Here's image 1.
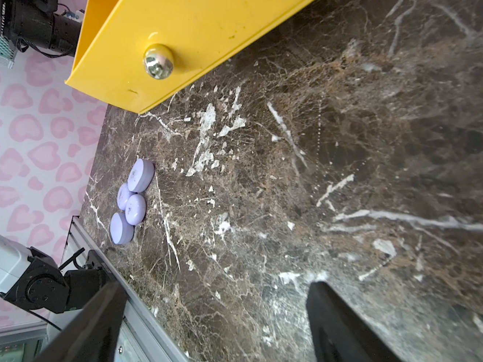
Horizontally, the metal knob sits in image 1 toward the left.
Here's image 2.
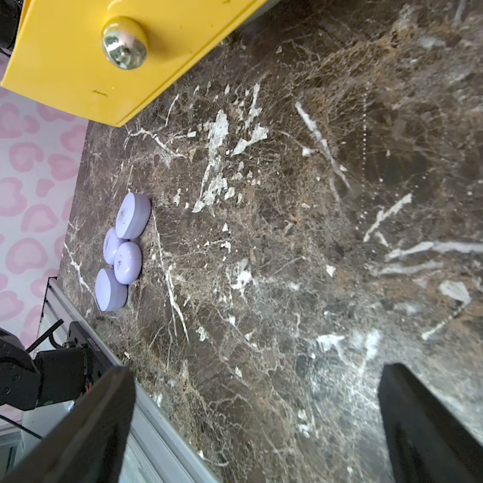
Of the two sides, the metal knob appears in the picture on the left.
